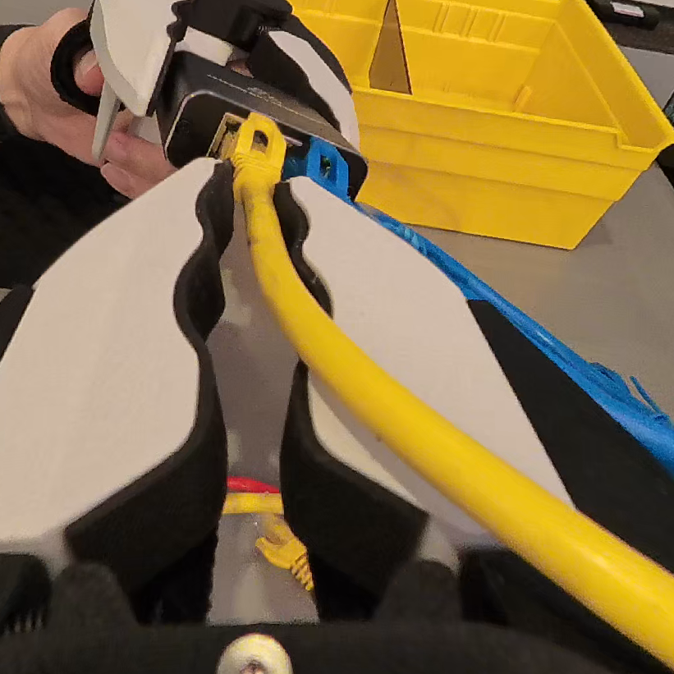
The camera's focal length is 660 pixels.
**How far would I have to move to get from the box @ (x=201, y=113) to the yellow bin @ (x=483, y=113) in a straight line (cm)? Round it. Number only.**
24

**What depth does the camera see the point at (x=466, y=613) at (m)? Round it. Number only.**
0.07

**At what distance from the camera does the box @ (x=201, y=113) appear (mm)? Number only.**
155

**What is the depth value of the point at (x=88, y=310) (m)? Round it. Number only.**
0.09

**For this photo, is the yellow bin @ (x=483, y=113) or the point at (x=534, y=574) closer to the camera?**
point at (x=534, y=574)

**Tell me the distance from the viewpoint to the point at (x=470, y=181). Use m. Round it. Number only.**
0.41

